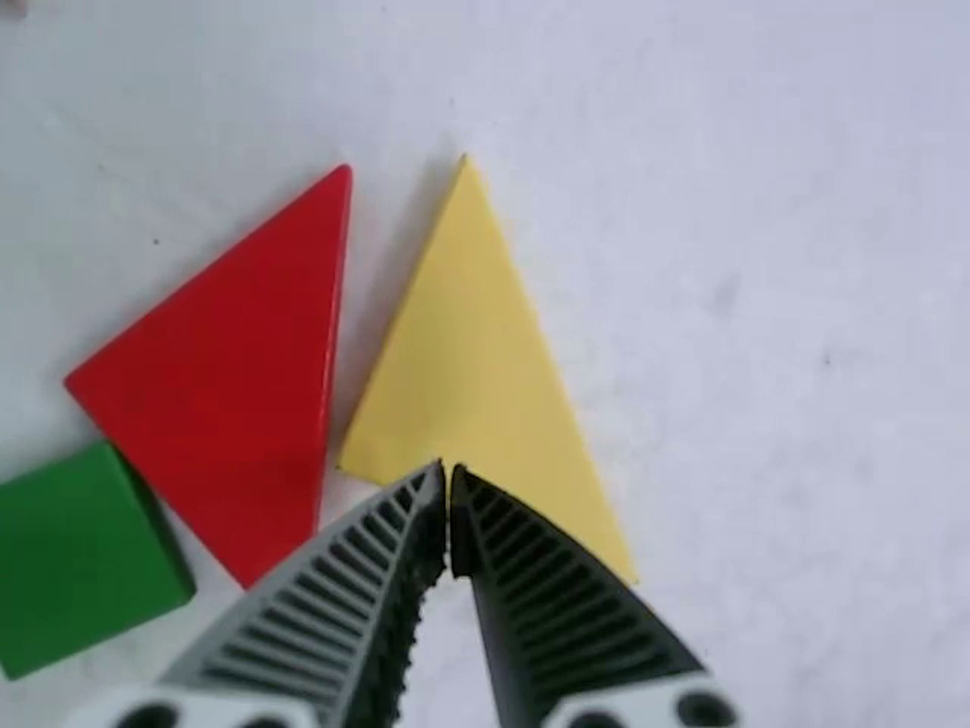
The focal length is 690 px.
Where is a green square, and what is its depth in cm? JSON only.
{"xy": [75, 554], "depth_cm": 12.1}
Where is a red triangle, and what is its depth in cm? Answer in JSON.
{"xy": [228, 395], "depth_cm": 12.5}
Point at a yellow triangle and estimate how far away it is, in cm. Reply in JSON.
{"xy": [476, 378], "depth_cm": 12.9}
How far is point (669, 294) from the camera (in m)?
0.140
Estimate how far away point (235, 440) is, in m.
0.126
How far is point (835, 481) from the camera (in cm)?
14.8
